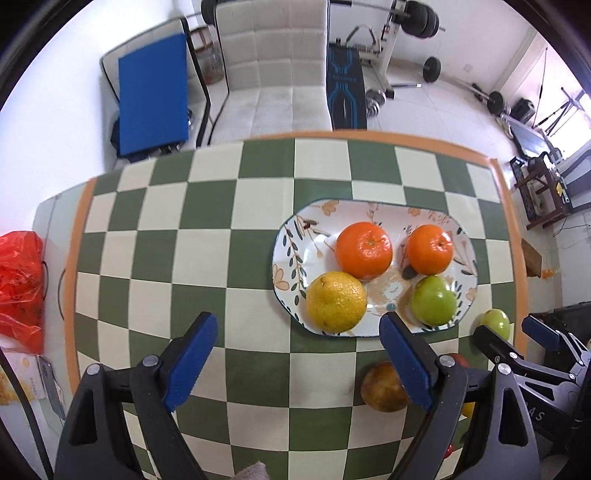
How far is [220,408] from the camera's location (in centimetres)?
23.0

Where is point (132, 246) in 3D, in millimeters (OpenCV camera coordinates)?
(-253, -7, 281)

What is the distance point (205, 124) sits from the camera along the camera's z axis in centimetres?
73.1

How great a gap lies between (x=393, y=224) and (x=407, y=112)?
5.030 ft

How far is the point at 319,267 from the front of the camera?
0.27 meters

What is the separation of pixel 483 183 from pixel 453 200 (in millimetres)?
113

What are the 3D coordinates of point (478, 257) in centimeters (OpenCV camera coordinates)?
(29.0, 1.0, 27.6)

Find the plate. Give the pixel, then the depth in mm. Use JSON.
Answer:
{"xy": [291, 237], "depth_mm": 262}

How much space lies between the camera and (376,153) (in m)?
0.31

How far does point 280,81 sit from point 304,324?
35.57 inches

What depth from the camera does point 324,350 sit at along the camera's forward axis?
0.25m

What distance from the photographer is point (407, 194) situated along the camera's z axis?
298 millimetres

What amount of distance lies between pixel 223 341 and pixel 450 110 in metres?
2.17

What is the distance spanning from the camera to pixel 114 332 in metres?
0.25

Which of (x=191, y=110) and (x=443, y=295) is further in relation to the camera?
(x=191, y=110)

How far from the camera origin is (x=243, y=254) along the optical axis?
0.911 feet

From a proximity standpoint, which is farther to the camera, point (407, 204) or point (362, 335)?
point (407, 204)
